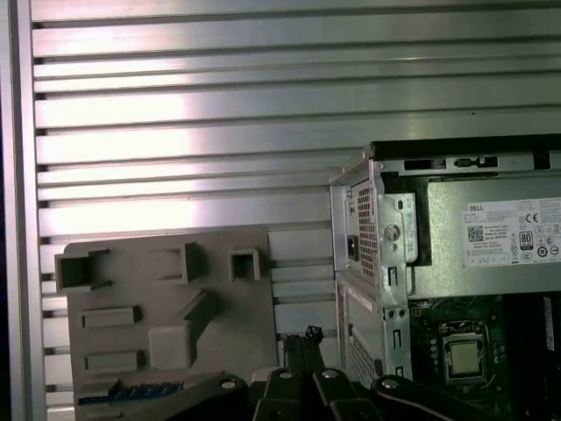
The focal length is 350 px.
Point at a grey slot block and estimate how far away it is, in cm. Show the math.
Location: (106, 317)
Endpoints: (82, 319), (139, 315)
Size in the image = sqrt((139 - 82)^2 + (319 - 315)^2) = 57 px
Physical size ≈ 5.9 cm
Depth = focal length * physical size / size in the image = 350 * 5.9 / 57 = 36.2 cm
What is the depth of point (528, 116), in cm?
39.2
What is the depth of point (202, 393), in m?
0.10
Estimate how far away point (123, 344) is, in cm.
36.5
